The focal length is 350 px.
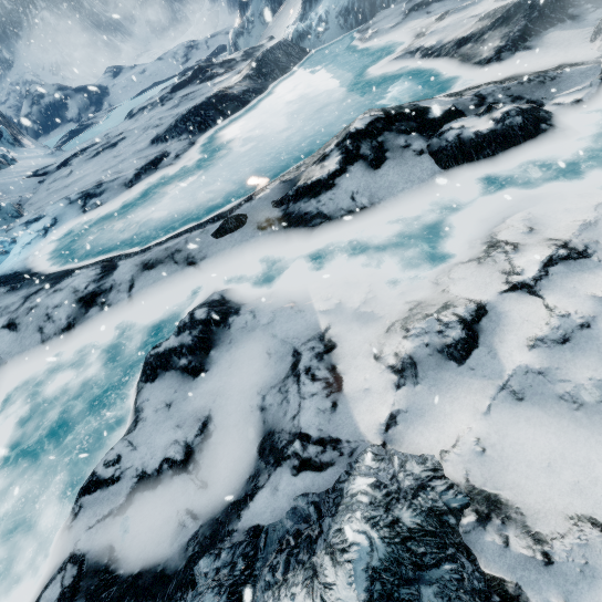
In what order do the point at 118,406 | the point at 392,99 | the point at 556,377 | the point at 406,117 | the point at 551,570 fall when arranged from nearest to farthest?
the point at 551,570 < the point at 556,377 < the point at 118,406 < the point at 406,117 < the point at 392,99

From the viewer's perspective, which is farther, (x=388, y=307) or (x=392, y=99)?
(x=392, y=99)

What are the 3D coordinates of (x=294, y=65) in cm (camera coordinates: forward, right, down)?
(1935, -35, -1313)

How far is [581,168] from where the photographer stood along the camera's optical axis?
5511 mm

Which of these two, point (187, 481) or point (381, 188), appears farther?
point (381, 188)

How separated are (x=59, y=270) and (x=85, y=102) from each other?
55.6 meters

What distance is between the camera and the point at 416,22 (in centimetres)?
1557

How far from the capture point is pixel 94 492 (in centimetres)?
417

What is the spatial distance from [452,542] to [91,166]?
23.1m

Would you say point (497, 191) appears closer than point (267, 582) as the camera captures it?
No

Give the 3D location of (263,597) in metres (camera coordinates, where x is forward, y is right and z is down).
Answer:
(2.24, -0.23, 1.83)

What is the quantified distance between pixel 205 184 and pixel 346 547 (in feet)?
37.9

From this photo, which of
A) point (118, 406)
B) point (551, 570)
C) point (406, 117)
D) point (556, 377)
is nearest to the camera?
point (551, 570)

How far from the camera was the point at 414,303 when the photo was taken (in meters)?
4.47

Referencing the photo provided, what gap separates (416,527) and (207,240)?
21.7 feet

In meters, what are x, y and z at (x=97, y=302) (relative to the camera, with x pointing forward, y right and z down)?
(7.53, -4.34, 0.02)

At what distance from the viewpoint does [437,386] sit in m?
3.59

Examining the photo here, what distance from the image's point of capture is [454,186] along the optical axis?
6.17 m

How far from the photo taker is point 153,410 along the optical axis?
4733 millimetres

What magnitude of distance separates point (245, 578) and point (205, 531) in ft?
3.18

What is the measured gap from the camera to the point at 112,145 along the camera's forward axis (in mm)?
21438

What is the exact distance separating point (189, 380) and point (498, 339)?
3.85 m

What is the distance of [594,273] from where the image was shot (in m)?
3.75
